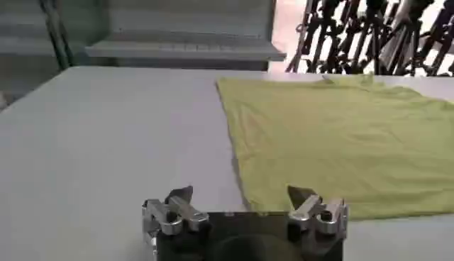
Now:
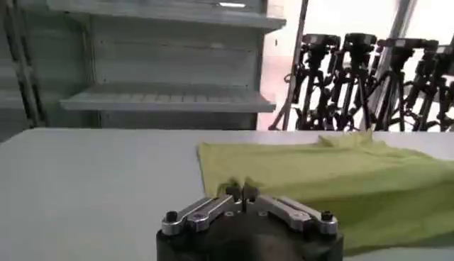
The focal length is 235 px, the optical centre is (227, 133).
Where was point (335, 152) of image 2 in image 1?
[336, 89]
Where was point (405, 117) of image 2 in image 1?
[416, 69]
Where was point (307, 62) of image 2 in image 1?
[320, 10]
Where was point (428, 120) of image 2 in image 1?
[439, 72]
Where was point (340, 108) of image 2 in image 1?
[350, 59]
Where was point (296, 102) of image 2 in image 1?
[307, 53]
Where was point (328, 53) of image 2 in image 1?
[343, 0]
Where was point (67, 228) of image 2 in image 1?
[129, 127]
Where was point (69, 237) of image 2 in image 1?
[133, 132]
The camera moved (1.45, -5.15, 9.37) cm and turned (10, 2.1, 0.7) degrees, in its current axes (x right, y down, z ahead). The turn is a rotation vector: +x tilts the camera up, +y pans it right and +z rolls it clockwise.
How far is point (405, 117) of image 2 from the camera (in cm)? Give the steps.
Same point in image 1: (416, 69)
Lens distortion: small
Without the rotation = (416, 69) rotated by (-10, -2.1, -0.7) degrees = (396, 111)
Shift in x = 396 − 405 = -9 px, too small to triangulate
Depth by eye ≈ 138.5 cm
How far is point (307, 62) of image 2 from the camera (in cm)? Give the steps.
Same point in image 1: (320, 10)
Lens distortion: small
Without the rotation = (320, 10) rotated by (-10, -2.1, -0.7) degrees = (303, 59)
Shift in x = 303 − 307 = -4 px, too small to triangulate
Depth by eye ≈ 123.4 cm
